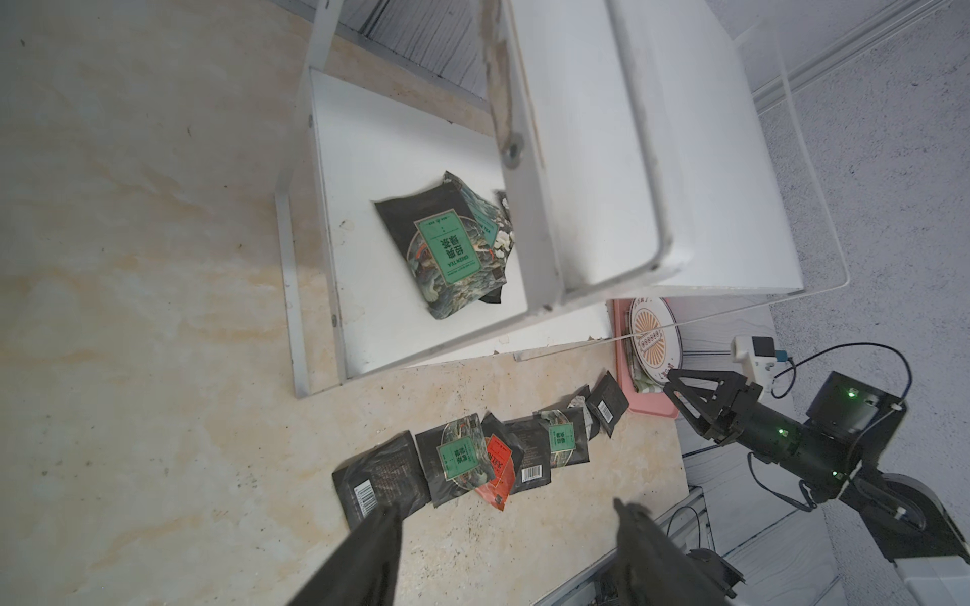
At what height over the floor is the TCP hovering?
The tips are 0.293 m up.
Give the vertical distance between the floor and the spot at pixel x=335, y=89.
Its height is 0.160 m.
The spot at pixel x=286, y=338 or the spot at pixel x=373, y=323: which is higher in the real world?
The spot at pixel x=373, y=323 is higher.
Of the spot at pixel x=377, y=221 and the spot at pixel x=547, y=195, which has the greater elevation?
The spot at pixel x=547, y=195 is higher.
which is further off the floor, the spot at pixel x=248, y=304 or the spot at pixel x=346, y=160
The spot at pixel x=346, y=160 is higher.
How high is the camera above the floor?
The camera is at 0.376 m.
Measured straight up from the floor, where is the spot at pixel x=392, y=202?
It's 0.164 m up.
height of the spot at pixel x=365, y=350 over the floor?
Its height is 0.160 m.
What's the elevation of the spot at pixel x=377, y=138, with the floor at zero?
Its height is 0.160 m.
